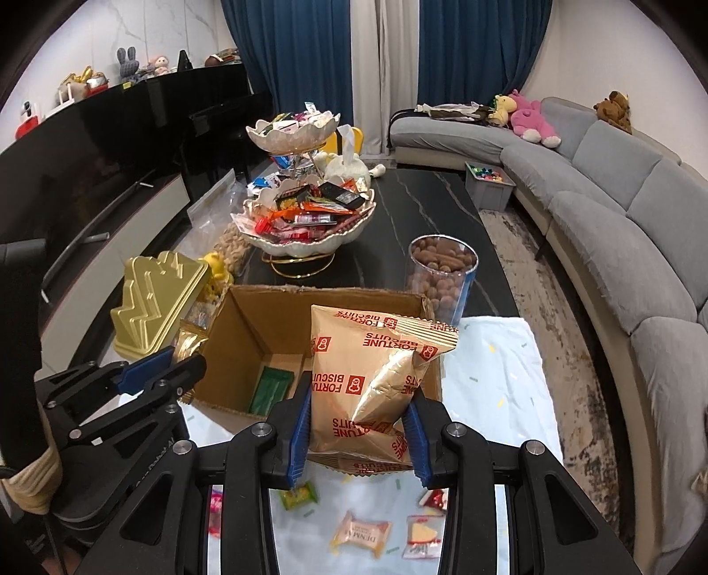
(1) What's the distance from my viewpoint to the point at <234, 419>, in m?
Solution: About 0.218 meters
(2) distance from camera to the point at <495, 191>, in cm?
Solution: About 136.8 centimeters
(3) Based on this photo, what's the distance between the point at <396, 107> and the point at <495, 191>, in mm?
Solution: About 1322 millimeters
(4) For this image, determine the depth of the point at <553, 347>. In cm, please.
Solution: About 82.9 centimeters
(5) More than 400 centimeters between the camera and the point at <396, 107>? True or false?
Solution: False
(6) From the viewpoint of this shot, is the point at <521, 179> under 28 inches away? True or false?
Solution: False
